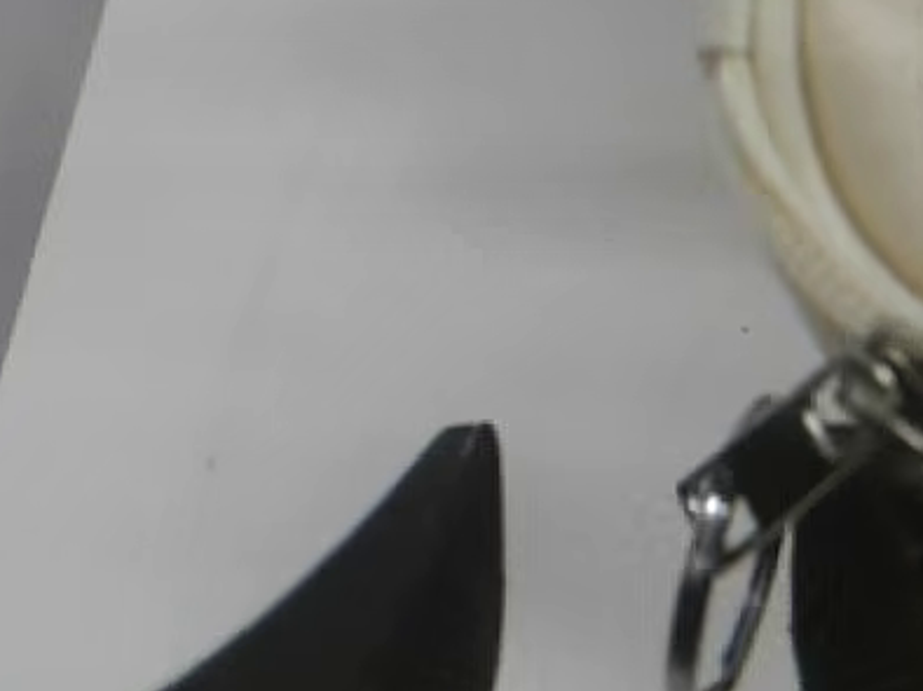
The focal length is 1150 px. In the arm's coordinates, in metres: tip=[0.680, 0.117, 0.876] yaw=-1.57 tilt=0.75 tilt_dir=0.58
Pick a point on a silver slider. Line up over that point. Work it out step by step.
Silver slider: pixel (884, 404)
Spot straight below the gripper: (906, 510)
Offset right in the image ≈ 0.034 m
Offset up in the image ≈ 0.011 m
Image right, in the arm's axes = (cos(yaw), sin(yaw)) = (cos(-1.57), sin(-1.57)) = (0.001, -1.000)
Image up, in the arm's axes = (-sin(yaw), cos(yaw)) = (1.000, 0.001)
Move = offset right · image right + offset up · image up = 0.034 · (0.001, -1.000) + 0.011 · (1.000, 0.001) = (0.011, -0.034) m
Target = tip + move = (0.680, 0.117) + (0.011, -0.034) = (0.691, 0.083) m
Distance to move = √(0.011² + (-0.034)²) = 0.036 m
Already lined up (within 0.02 m)? 0.036 ≥ 0.02, so no
